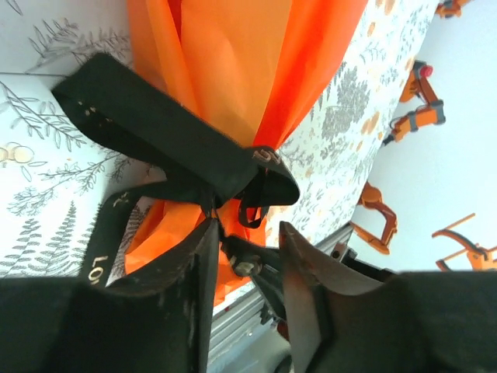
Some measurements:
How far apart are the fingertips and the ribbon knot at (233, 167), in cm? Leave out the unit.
3
